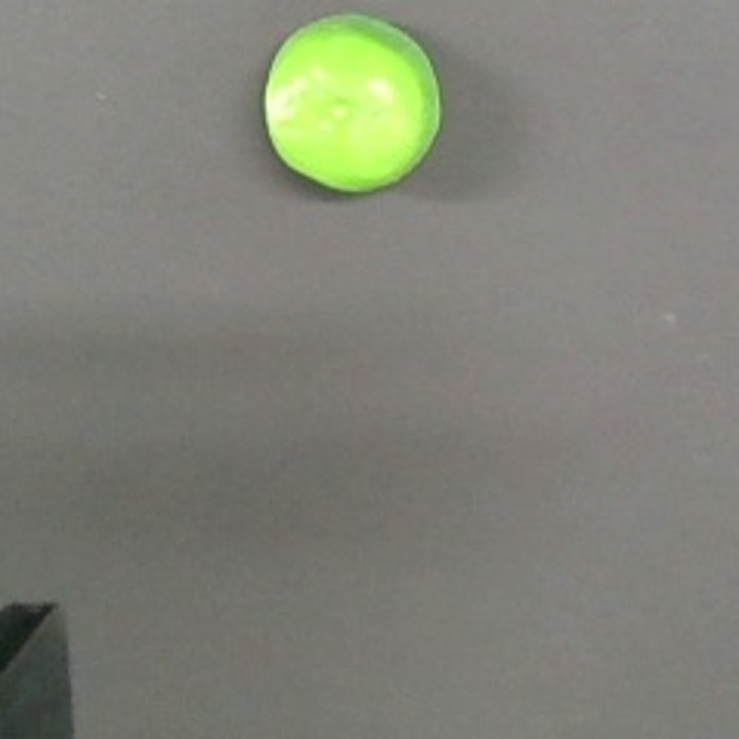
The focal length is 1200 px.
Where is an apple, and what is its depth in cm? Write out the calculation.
Position in the image: (357, 106)
Endpoints: (352, 13), (352, 193)
Apparent size = 193 - 13 = 180 px
Actual size: about 7.8 cm
Distance = focal length * actual size / apparent size = 1200 * 7.8 / 180 = 52.0 cm
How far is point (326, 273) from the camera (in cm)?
58.0
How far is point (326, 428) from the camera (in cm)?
59.5
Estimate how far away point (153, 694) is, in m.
0.626
